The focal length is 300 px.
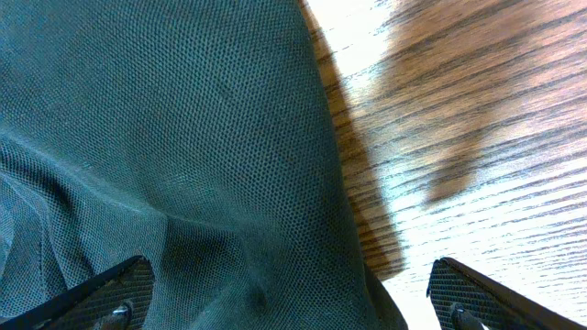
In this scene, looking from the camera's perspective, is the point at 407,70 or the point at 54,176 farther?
the point at 54,176

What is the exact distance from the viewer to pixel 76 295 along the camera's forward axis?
0.215 ft

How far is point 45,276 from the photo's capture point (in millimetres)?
152

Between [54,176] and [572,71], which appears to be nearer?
[572,71]

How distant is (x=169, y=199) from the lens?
0.362ft

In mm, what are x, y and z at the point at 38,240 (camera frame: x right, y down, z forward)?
(-129, 40, 151)

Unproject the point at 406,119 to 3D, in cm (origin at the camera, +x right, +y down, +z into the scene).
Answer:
(3.8, -1.4, 9.6)

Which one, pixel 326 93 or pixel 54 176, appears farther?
pixel 54 176

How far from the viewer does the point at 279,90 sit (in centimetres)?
8.5

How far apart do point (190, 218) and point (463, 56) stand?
4.25 inches

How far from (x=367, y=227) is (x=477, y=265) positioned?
4.5 cm

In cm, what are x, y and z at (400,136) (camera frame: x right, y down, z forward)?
(3.7, -0.9, 9.9)

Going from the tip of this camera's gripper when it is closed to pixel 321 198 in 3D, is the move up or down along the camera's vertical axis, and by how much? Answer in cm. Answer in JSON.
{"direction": "up", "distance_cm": 2.4}

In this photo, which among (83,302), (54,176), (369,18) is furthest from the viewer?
(54,176)

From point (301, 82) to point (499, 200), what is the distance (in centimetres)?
7.9

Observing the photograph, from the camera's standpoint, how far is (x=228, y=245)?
119mm

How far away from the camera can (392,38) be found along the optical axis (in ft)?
0.284

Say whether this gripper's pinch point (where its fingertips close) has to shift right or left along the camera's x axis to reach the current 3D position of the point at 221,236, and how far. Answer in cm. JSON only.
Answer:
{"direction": "left", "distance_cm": 2.7}

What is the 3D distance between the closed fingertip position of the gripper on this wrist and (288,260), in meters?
0.004

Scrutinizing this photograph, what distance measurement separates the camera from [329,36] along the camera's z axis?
0.296 ft

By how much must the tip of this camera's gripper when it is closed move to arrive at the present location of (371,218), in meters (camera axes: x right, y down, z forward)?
(0.032, -0.013, 0.023)

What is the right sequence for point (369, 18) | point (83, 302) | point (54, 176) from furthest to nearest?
point (54, 176), point (369, 18), point (83, 302)

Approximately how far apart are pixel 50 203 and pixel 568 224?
0.677 ft

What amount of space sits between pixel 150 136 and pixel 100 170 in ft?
0.108

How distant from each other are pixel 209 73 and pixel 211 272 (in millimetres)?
83

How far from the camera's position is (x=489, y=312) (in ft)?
0.224

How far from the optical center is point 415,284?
0.128 m
